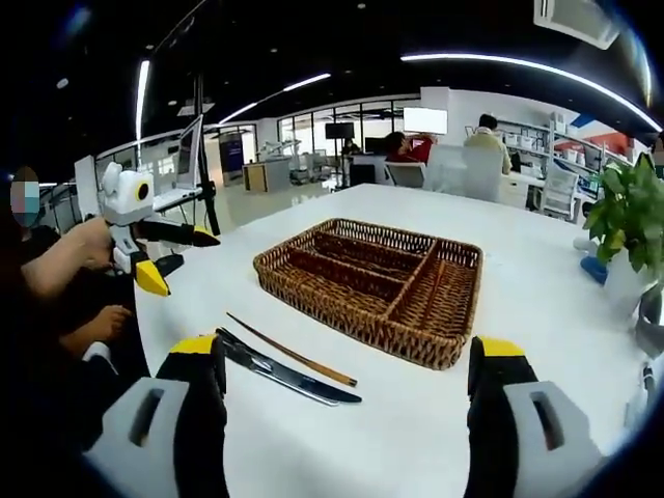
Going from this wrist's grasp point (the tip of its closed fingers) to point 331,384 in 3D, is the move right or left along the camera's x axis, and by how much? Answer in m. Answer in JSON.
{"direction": "left", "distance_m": 0.026}

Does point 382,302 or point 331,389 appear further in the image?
point 382,302

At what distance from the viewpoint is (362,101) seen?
475.7 centimetres

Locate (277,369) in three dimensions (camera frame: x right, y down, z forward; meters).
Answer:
(-0.078, 0.148, 0.217)

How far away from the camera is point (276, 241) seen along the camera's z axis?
1.835ft

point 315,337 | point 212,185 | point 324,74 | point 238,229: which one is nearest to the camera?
point 315,337

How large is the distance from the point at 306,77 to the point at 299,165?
7.395 ft

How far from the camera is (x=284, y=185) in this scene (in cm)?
487.0

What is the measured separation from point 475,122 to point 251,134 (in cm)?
564.8

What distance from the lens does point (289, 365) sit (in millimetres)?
224

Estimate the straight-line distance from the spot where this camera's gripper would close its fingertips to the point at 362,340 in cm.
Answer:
14.9

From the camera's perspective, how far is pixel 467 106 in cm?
353.9

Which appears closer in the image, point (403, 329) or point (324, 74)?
point (403, 329)

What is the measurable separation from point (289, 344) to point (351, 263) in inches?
8.32

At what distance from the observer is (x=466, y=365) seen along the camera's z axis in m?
0.21

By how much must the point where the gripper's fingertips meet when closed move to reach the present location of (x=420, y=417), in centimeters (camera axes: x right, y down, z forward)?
(6.4, 11.7, 2.8)

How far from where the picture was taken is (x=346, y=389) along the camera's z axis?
196 mm

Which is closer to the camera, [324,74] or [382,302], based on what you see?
[382,302]

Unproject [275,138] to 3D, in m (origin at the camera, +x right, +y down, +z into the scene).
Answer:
(-1.912, -2.882, 5.393)

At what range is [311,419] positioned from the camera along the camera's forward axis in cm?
15.9

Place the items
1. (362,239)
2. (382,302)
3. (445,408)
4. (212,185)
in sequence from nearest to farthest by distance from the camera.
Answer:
(445,408)
(382,302)
(362,239)
(212,185)

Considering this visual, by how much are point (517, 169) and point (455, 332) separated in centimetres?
462.8

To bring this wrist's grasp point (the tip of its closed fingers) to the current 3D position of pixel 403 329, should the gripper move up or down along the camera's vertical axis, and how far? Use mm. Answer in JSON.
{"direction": "down", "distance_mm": 37}

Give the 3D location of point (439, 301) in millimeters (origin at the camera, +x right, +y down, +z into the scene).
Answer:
(147, 91, 310)

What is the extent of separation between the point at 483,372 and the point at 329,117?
5.99m

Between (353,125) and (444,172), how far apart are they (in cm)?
327.9

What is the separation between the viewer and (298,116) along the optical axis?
5169 millimetres
